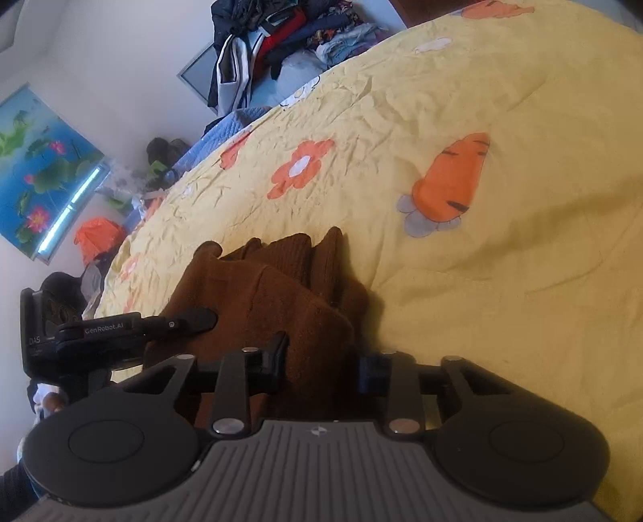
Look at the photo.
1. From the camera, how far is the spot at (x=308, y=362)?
12.4 cm.
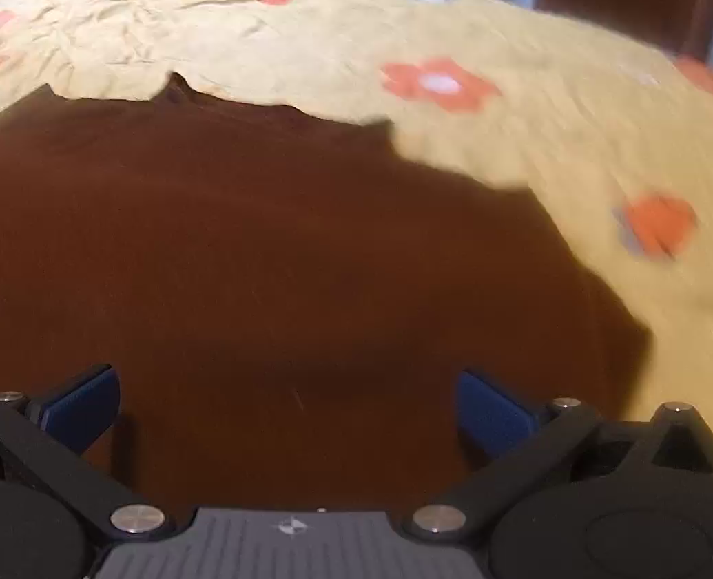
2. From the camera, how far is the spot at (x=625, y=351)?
20.5 cm.
